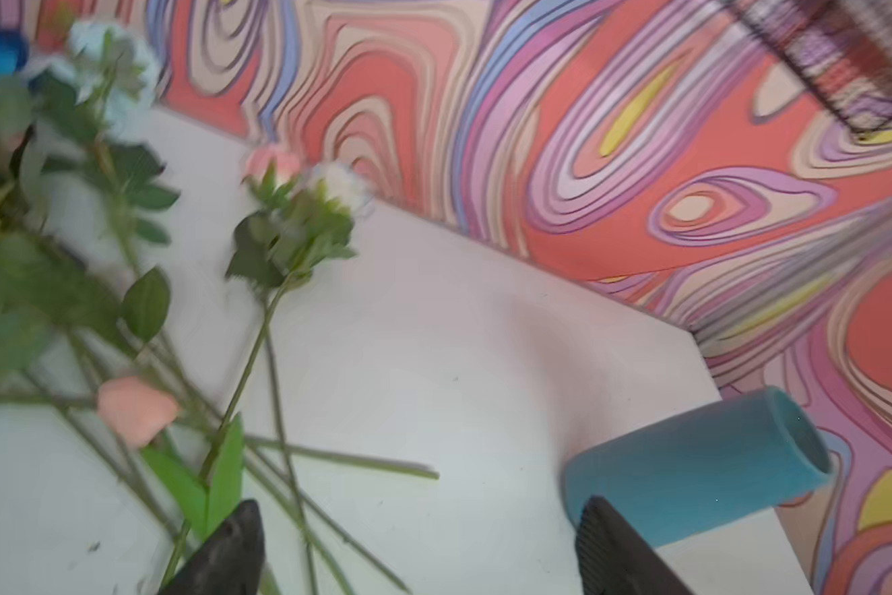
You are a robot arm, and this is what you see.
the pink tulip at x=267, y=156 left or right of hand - left
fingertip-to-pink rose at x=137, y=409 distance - 26.2 centimetres
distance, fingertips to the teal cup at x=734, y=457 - 37.1 centimetres
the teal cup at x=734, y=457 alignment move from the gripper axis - right: 24.9 centimetres; down: 19.7 centimetres
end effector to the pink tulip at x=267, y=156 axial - 40.9 centimetres
